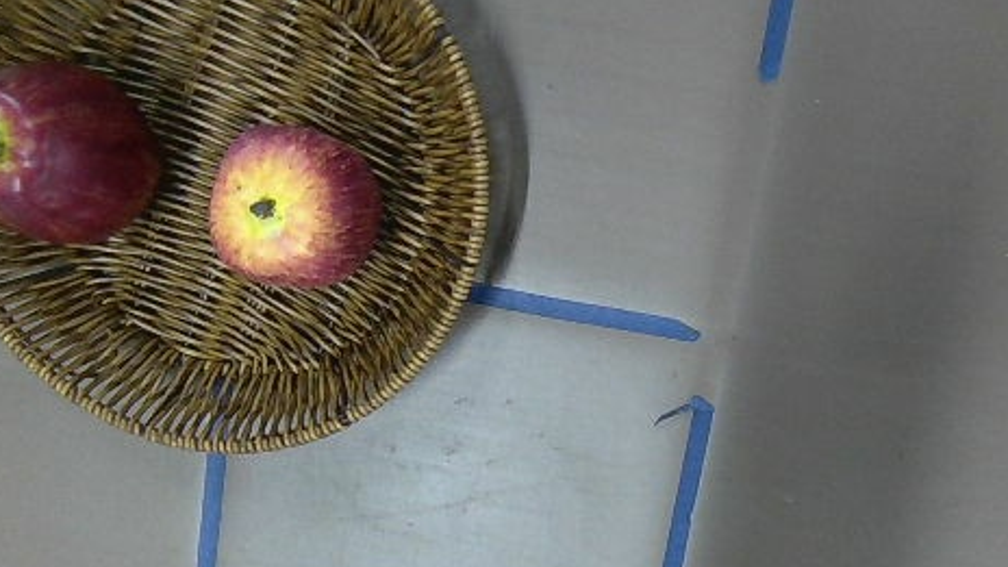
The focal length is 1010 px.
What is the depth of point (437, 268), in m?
0.468
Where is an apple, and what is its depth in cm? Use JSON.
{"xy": [294, 196], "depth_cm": 41.2}
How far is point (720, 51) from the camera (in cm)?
46.3
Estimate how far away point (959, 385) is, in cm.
48.9
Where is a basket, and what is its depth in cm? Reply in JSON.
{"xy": [242, 9], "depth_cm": 46.1}
